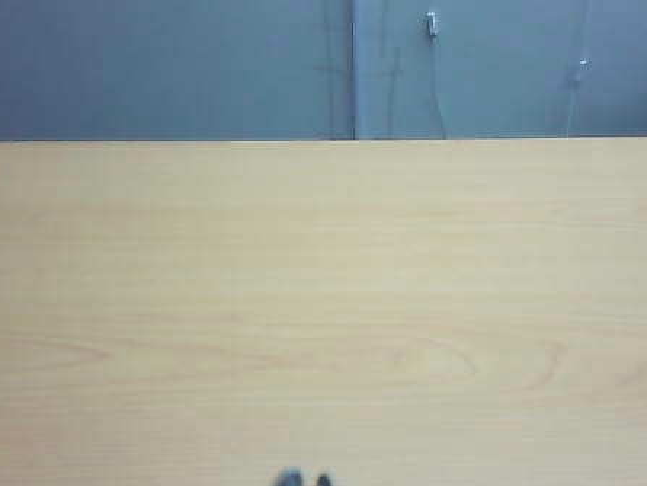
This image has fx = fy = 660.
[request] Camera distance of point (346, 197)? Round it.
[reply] It's roughly 0.59 m from the lens.
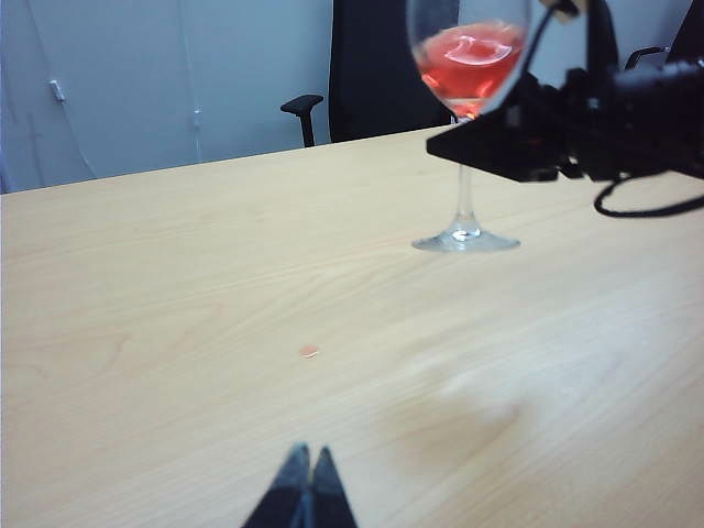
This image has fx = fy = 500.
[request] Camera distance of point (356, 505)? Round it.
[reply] It's roughly 0.25 m from the lens.
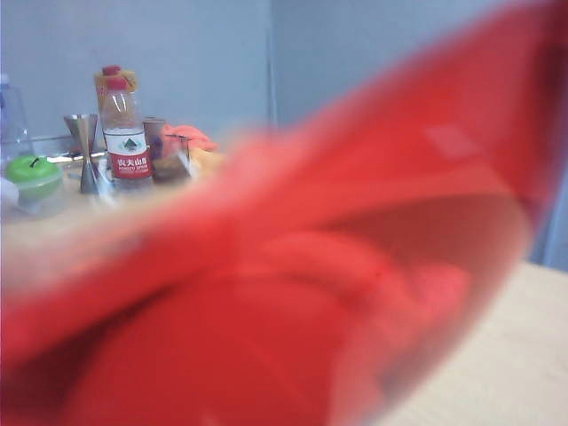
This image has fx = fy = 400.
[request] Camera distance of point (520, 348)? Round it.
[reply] It's roughly 0.39 m from the lens.
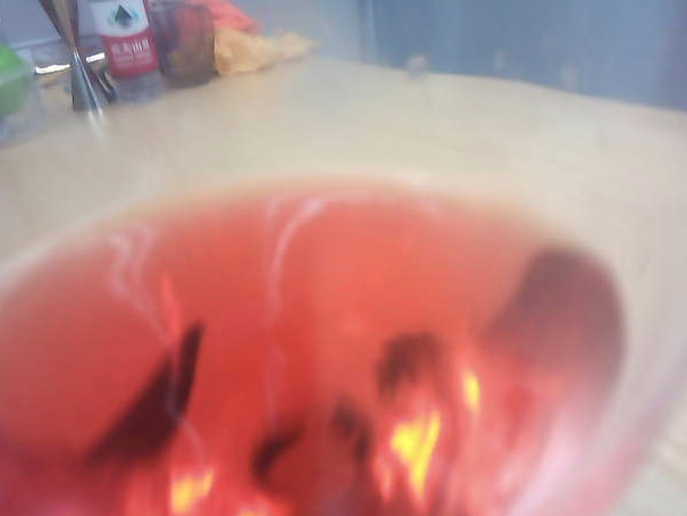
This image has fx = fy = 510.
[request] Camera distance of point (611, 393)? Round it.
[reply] It's roughly 0.22 m from the lens.
